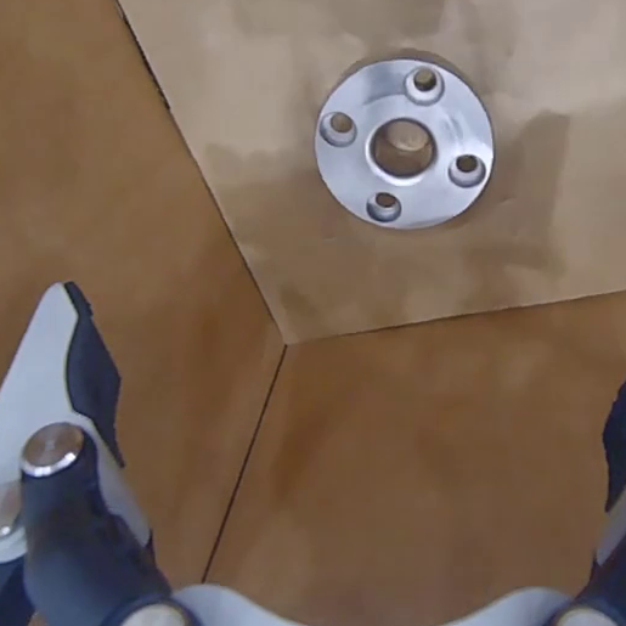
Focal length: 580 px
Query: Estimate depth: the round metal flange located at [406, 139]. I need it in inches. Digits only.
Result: 7.3
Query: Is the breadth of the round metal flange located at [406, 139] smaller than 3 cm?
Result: no
